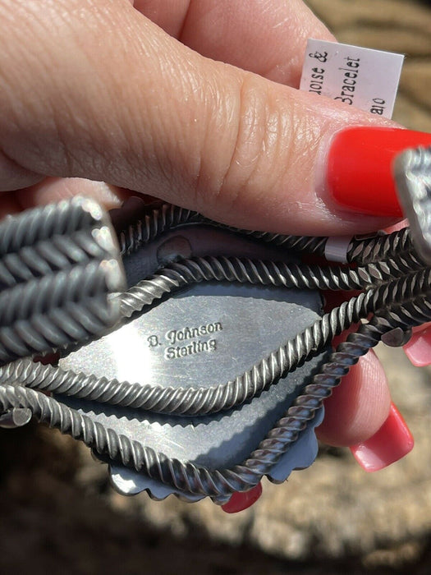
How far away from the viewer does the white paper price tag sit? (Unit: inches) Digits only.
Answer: 6.0
